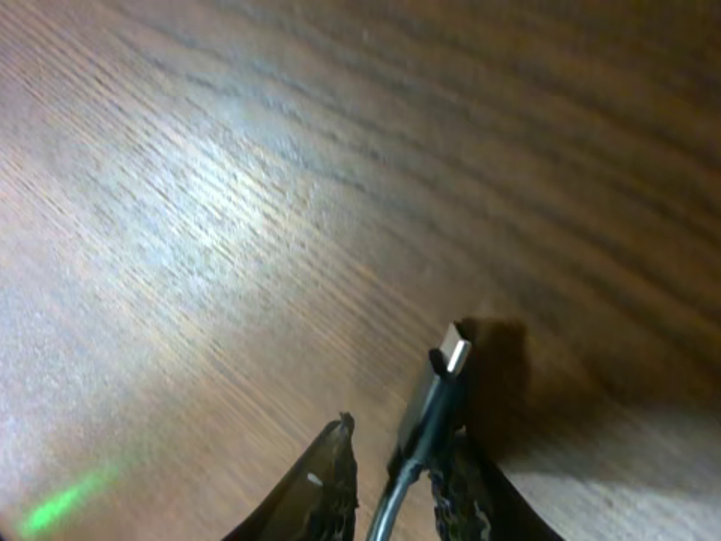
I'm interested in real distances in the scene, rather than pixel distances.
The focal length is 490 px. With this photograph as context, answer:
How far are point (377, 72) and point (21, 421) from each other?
0.222m

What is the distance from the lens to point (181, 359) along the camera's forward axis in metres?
0.140

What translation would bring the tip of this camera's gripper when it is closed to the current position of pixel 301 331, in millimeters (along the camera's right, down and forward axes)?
(-21, -21, 16)

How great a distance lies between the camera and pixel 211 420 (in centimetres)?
14.1

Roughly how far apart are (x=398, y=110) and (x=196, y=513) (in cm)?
14.5

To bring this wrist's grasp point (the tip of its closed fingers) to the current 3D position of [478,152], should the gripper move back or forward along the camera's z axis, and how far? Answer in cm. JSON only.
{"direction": "back", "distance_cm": 1.8}

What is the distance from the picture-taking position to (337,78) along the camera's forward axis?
8.7 centimetres

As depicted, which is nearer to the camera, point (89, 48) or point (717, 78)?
point (717, 78)

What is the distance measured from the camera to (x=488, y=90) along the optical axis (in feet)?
0.241

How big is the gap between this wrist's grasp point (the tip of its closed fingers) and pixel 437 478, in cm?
1.0

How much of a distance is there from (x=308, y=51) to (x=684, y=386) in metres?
0.084

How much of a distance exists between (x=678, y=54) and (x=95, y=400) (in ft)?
0.626

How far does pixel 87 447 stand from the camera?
19.1 centimetres

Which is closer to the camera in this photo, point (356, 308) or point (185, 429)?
point (356, 308)

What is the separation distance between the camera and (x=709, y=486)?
72 millimetres

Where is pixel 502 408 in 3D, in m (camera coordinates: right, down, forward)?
(0.026, 0.025, 0.088)

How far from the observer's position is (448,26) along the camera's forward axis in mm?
74

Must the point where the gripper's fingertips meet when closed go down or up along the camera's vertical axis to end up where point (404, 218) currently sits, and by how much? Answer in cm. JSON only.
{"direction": "up", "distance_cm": 4.4}

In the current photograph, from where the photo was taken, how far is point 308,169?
0.096 m

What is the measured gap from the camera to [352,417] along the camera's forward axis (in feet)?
0.361

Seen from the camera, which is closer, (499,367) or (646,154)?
(646,154)

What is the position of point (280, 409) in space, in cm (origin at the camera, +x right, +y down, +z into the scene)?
(-2.0, 3.5, 12.3)

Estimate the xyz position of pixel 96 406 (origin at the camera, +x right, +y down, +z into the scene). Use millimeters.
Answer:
(-91, 47, 177)

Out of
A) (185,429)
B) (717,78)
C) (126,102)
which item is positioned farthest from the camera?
(185,429)

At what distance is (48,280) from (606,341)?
0.554 feet

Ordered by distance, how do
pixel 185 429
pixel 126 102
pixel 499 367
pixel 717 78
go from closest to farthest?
pixel 717 78
pixel 499 367
pixel 126 102
pixel 185 429

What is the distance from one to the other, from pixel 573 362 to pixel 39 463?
23.7cm
